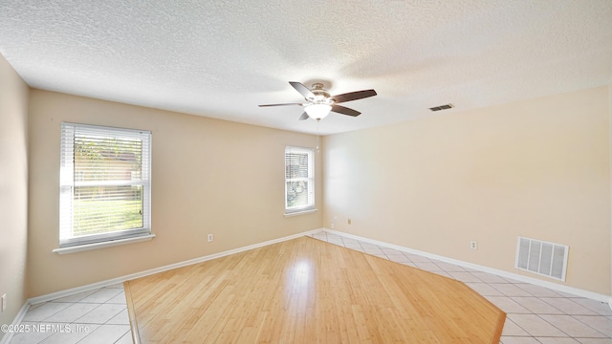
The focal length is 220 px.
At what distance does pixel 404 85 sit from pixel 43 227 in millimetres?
4293

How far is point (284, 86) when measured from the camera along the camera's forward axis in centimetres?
240

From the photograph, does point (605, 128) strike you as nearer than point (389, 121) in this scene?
Yes

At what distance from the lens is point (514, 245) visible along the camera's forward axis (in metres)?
2.99

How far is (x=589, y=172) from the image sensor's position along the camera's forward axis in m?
2.54

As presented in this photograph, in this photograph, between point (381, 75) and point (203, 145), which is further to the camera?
point (203, 145)

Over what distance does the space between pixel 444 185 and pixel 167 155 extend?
437 centimetres

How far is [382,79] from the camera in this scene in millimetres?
2266

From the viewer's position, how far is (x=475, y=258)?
3.31m

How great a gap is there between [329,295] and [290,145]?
10.2 ft

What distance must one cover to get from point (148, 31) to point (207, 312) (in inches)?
98.4

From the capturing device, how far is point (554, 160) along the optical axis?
273 centimetres

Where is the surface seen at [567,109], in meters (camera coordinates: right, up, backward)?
(3.11, 0.75, -2.64)

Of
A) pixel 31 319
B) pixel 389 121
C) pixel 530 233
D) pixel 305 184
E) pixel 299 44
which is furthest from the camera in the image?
pixel 305 184

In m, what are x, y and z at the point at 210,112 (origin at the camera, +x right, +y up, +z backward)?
(-1.46, 0.92, -3.40)

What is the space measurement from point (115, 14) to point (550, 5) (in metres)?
2.56

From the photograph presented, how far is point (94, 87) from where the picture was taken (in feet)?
7.98

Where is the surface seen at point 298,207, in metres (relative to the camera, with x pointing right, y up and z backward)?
(-0.16, -0.82, -5.09)

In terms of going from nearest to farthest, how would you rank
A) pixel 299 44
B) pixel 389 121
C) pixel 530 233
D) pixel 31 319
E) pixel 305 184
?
pixel 299 44, pixel 31 319, pixel 530 233, pixel 389 121, pixel 305 184

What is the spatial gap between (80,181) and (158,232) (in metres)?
1.10

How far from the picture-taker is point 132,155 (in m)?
3.04

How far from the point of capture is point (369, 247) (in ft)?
14.1

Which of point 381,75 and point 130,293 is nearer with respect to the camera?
point 381,75
